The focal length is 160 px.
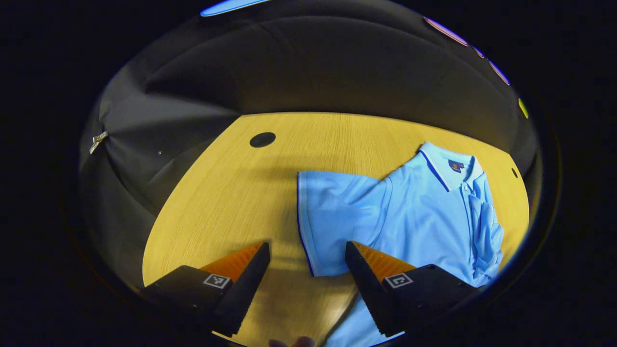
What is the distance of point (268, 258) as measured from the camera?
134 millimetres

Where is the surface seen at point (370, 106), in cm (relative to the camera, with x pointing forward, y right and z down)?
(27.9, 13.7, -16.8)

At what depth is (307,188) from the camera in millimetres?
195

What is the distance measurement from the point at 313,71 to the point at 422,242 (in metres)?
0.34

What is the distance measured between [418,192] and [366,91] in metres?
0.23

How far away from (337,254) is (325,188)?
0.306 feet

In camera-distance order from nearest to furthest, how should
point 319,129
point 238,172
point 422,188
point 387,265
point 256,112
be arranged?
point 387,265, point 422,188, point 238,172, point 319,129, point 256,112

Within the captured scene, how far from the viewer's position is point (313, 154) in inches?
9.49

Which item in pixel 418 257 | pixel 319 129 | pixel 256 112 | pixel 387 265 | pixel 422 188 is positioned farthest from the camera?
pixel 256 112

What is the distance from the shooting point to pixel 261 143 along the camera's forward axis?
0.28 meters

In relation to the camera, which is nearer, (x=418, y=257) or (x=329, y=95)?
(x=418, y=257)

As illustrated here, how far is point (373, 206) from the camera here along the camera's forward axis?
16.7 centimetres

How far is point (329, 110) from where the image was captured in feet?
1.03

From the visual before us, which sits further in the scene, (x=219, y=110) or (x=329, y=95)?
(x=219, y=110)

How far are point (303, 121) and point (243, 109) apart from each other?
16.5 cm

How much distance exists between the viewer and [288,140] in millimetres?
275

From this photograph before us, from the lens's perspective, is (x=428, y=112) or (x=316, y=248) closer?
(x=316, y=248)

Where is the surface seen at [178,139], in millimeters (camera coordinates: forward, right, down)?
(318, -372, -122)

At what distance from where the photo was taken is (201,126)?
0.33 meters

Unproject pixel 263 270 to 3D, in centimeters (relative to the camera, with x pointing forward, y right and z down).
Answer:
(11.3, -4.0, 9.9)

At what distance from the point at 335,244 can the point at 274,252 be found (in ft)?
0.22

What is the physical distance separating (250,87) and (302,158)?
0.22 metres

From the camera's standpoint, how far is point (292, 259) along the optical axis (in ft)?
0.45
